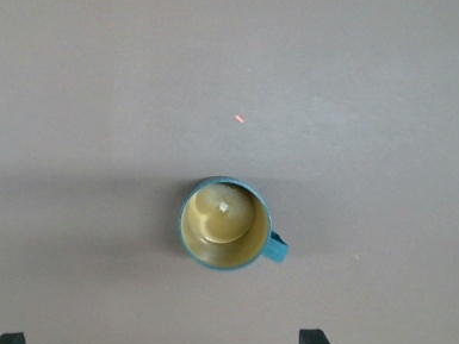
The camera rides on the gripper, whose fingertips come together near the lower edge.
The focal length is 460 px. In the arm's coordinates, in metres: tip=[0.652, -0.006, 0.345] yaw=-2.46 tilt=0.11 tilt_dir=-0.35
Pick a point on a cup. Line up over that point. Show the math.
Cup: pixel (223, 224)
Spot straight below the gripper: (197, 219)
Offset right in the picture ≈ 0.028 m
Offset up in the picture ≈ -0.006 m
Picture right, in the arm's axes = (cos(yaw), sin(yaw)) = (cos(-2.46), sin(-2.46)) = (-0.777, -0.630)
Picture up, in the arm's axes = (-sin(yaw), cos(yaw)) = (0.630, -0.777)
Move = offset right × picture right + offset up × picture up = 0.028 × (-0.777, -0.630) + (-0.006) × (0.630, -0.777) = (-0.026, -0.013) m
New position = tip + move = (0.652, -0.006) + (-0.026, -0.013) = (0.626, -0.019) m
Distance to move = √((-0.026)² + (-0.013)²) = 0.029 m
Lined up already (within 0.02 m)? 0.029 ≥ 0.02, so no
